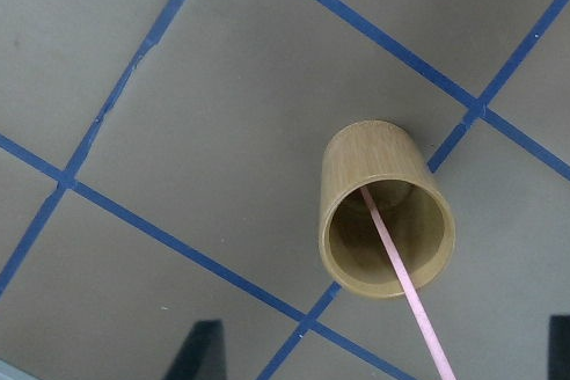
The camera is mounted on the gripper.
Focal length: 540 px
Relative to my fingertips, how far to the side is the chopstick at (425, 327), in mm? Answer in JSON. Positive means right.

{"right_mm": 33}

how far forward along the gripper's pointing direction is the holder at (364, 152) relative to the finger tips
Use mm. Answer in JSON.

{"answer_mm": 192}

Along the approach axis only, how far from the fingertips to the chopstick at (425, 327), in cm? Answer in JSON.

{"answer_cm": 13.1}

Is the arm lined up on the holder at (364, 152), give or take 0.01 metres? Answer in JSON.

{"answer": false}

